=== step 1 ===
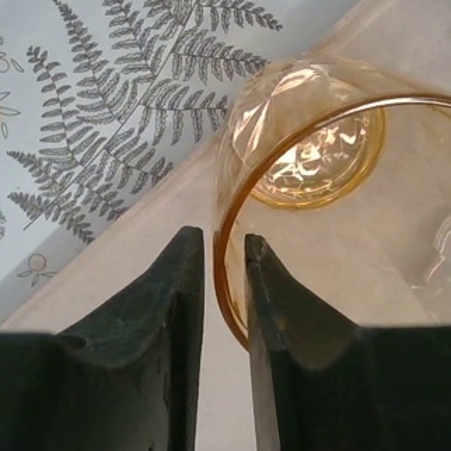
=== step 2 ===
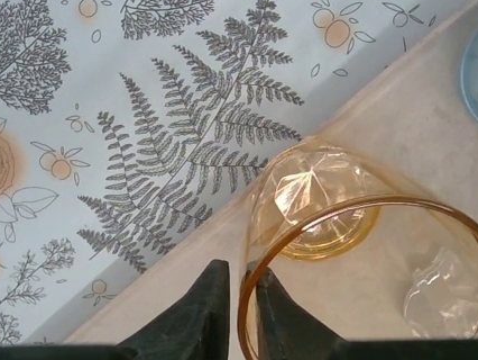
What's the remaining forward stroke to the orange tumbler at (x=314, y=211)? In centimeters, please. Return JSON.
{"result_cm": 5.9}
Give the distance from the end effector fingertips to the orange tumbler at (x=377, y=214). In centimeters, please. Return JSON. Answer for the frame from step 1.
{"result_cm": 10.4}
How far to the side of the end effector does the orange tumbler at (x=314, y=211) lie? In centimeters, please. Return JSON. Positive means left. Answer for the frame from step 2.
{"left_cm": -3.6}
